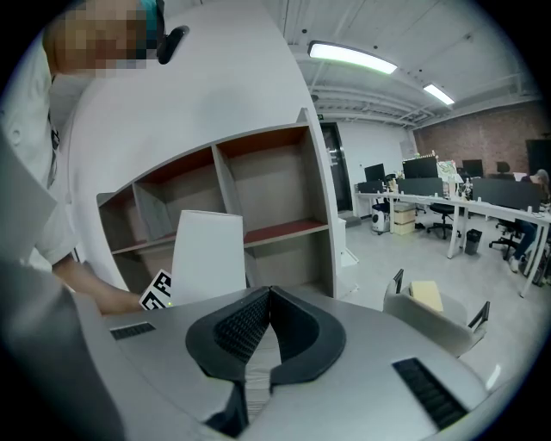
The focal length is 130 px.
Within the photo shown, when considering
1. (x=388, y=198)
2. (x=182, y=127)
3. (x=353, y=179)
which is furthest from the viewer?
(x=353, y=179)

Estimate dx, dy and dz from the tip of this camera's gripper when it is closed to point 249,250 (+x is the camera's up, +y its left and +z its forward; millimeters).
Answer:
(-49, 79, 322)

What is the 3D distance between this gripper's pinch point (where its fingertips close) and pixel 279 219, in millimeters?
375

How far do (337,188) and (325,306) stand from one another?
372.5 cm

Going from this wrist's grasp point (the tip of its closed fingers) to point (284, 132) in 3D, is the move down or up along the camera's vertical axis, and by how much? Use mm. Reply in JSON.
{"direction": "up", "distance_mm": 294}

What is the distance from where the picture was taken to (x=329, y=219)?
1.133 ft

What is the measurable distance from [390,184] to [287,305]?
10.217ft

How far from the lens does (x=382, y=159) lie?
2.972m

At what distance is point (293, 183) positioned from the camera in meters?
0.453

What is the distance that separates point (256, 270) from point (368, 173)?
11.352ft

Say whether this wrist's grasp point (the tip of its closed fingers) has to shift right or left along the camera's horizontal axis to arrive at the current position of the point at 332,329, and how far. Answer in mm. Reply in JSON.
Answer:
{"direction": "right", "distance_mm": 35}

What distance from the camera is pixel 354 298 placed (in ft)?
3.447

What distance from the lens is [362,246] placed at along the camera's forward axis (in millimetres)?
1980

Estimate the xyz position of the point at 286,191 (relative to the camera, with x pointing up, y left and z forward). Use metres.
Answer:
(0.101, -0.041, 0.458)

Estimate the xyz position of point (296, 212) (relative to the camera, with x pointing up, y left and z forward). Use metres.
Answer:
(0.028, -0.081, 0.474)

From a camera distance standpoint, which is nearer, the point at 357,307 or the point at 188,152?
the point at 357,307

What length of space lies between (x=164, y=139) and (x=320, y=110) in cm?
357.1

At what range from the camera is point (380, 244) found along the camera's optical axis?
6.116 ft

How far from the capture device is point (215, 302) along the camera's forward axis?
78mm

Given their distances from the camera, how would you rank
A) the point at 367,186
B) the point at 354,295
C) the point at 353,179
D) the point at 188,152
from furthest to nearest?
the point at 353,179 → the point at 367,186 → the point at 354,295 → the point at 188,152

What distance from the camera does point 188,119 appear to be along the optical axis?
0.379 meters

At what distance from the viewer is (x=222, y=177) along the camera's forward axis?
317 millimetres

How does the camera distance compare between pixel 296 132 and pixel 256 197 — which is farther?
pixel 256 197

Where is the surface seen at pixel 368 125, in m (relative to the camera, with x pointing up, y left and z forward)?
(2.755, -2.714, 2.809)

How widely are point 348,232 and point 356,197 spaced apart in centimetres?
117.8

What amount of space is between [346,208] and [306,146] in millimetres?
3545
